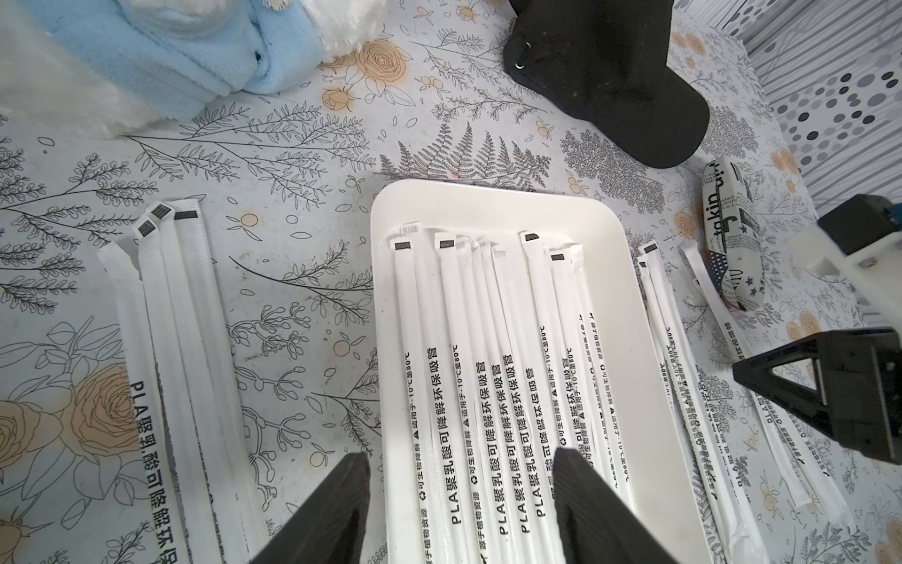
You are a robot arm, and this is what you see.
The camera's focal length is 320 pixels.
Should the TCP slide left or right to align with the shallow white tray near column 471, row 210?
=> Right
Along the direction of approach, how far does the shallow white tray lie ahead of the tips? [inches]
=> 6.2 in
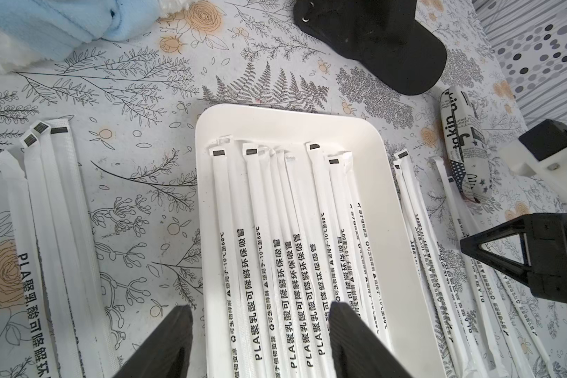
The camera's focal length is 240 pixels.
Should the TCP slide left or right to align with the shallow white tray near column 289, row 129?
=> Right
Along the direction of approach, how far does the shallow white tray lie ahead of the tips? [inches]
=> 6.5 in
